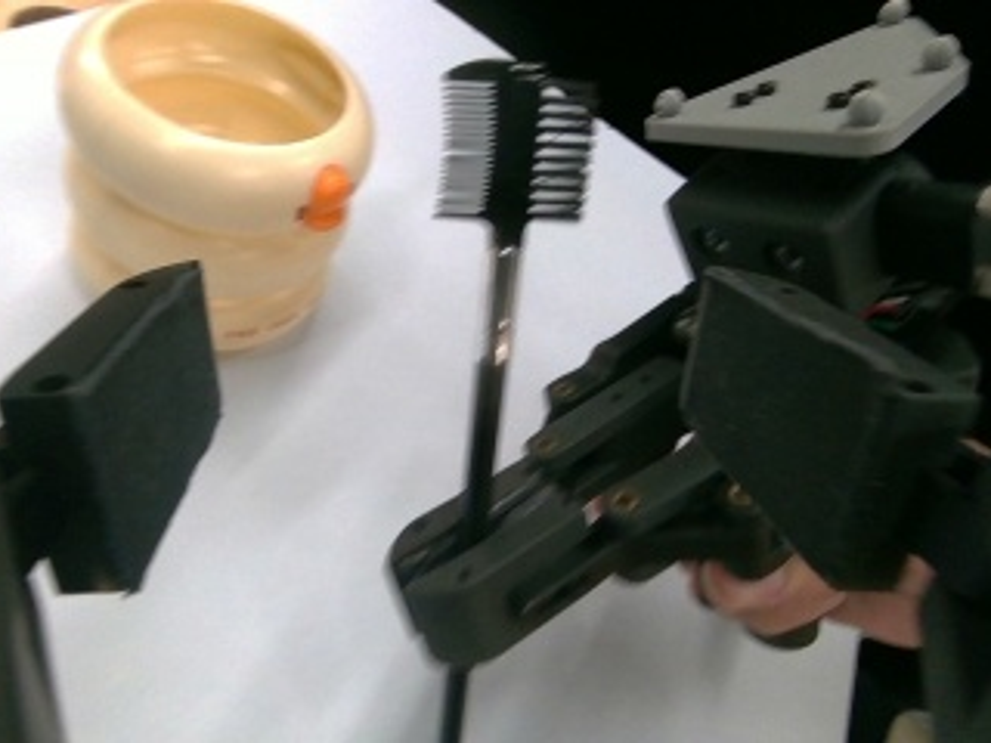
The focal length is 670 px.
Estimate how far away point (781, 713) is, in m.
0.26
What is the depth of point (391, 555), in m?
0.15
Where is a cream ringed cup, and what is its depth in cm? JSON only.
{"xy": [212, 159], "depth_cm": 19.2}
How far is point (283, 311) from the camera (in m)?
0.26
